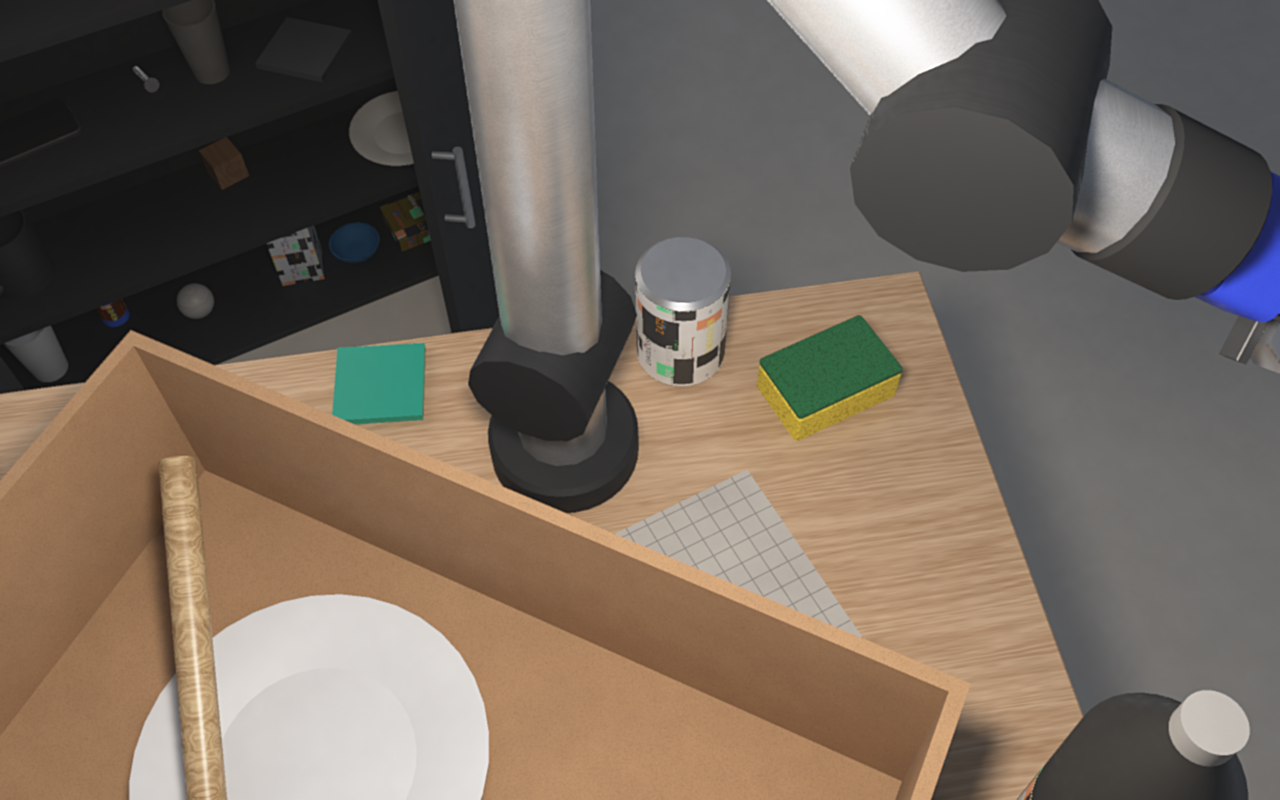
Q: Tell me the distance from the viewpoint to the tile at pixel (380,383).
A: 1.05 meters.
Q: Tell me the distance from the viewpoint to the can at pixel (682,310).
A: 0.96 meters.
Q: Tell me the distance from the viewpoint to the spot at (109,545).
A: 0.93 meters.
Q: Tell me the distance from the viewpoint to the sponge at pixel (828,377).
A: 1.01 meters.
